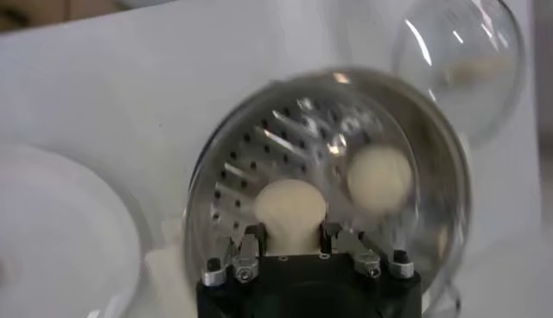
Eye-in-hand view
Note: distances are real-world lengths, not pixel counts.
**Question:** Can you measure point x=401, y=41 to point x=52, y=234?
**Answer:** 25.1 in.

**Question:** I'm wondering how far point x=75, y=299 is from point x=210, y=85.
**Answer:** 15.2 in.

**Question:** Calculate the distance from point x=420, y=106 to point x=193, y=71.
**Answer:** 12.3 in.

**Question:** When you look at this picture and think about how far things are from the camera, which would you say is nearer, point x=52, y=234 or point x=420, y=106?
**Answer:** Point x=420, y=106.

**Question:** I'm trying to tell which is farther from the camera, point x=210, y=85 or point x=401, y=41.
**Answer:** Point x=401, y=41.

